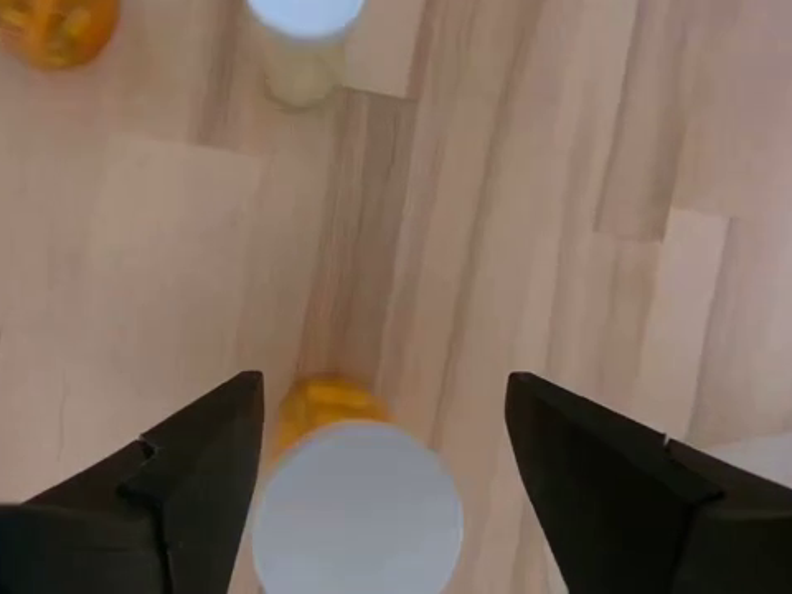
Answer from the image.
> In the picture, does the bottle at pixel (x=56, y=32) sit to the left or to the right of the jaws of the gripper?
left
> The bottle at pixel (x=56, y=32) is fixed in place; which horizontal direction should the white cap at pixel (x=357, y=525) be shifted to reach it?
left
> Assuming the white cap at pixel (x=357, y=525) stays put, should the bottle at pixel (x=56, y=32) be carried down or up in the picture to reach it?
down
